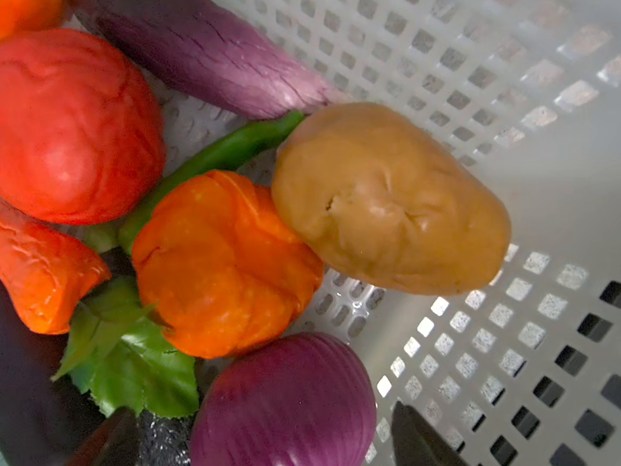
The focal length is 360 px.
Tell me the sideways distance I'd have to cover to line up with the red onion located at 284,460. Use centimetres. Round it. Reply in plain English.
My estimate is 1 centimetre to the right.
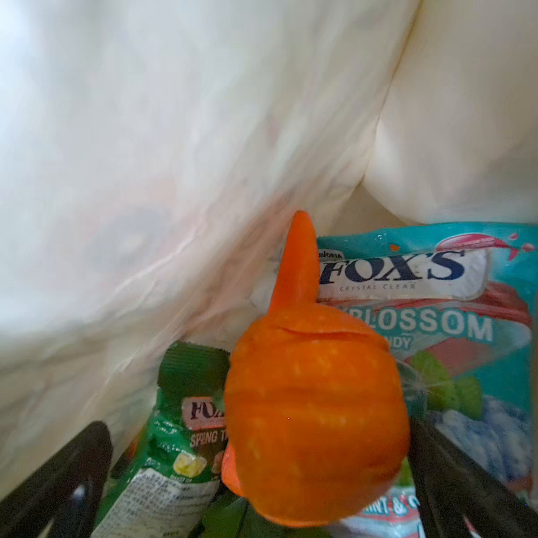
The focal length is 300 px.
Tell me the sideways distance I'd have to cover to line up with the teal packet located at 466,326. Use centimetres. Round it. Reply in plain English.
My estimate is 10 centimetres to the right.
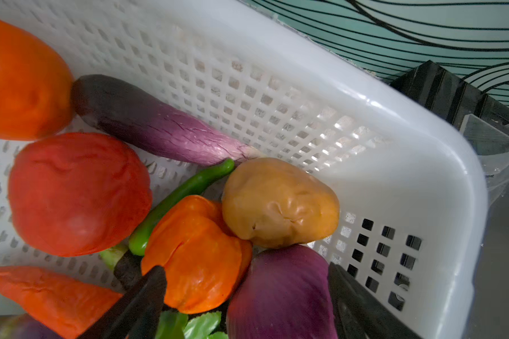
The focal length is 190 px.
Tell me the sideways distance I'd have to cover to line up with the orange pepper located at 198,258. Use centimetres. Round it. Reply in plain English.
My estimate is 3 centimetres to the left.
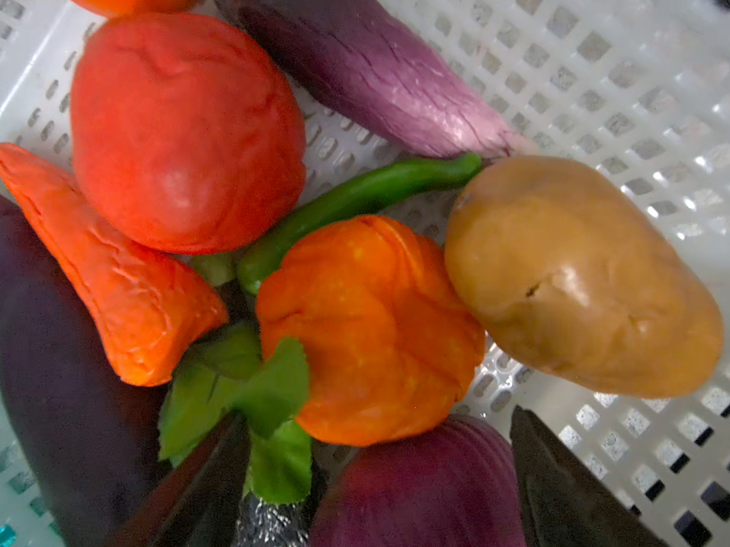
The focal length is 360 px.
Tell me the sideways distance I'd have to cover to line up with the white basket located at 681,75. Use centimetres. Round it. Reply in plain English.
My estimate is 7 centimetres to the right.
